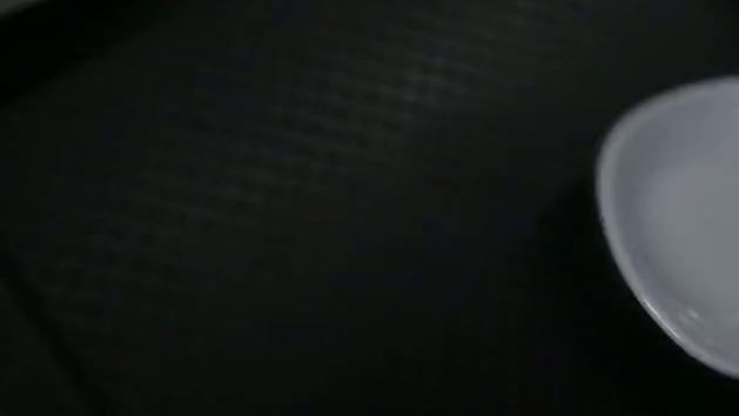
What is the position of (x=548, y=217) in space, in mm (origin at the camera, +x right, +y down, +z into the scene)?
(72, 4, 437)

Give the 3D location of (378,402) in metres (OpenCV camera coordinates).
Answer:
(0.004, 0.071, 0.384)

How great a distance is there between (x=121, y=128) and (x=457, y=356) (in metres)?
0.153

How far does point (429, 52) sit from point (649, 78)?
102 millimetres

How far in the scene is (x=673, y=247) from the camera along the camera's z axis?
448mm

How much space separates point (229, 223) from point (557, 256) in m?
0.133

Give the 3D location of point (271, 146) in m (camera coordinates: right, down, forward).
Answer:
(-0.038, -0.024, 0.410)

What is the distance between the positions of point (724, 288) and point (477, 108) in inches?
4.90

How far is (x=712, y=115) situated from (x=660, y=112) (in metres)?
0.025

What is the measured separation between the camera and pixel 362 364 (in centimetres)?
38.8

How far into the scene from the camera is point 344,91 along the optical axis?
16.95 inches

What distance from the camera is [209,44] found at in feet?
1.375

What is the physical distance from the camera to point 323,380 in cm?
38.0

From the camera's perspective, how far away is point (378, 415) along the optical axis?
38.2 cm

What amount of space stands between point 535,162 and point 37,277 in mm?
206

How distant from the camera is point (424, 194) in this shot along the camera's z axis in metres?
0.424

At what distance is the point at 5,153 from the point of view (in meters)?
0.376

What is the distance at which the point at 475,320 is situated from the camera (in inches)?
16.12
